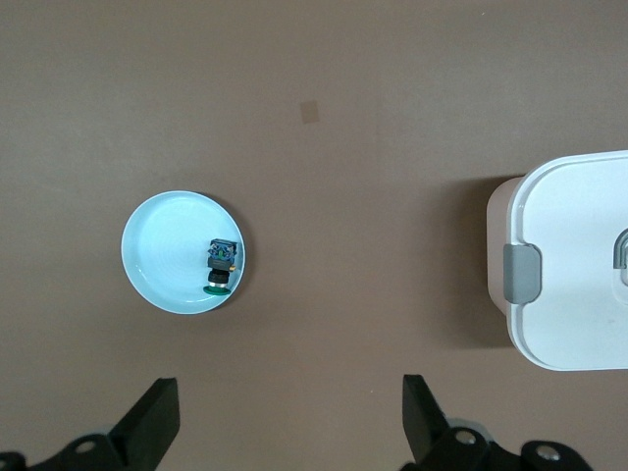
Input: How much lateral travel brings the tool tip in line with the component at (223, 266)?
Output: 12.5 centimeters to the left, roughly.
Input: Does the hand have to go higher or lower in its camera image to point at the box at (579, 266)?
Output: The gripper should go up.
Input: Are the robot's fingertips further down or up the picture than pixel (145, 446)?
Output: In the picture, the robot's fingertips appear further up.
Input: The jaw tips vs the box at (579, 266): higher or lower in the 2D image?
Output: The jaw tips are lower in the 2D image.
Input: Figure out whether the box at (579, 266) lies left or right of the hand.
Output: Looks like right.
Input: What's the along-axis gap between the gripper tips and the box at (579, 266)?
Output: The box at (579, 266): 25.0 centimeters.
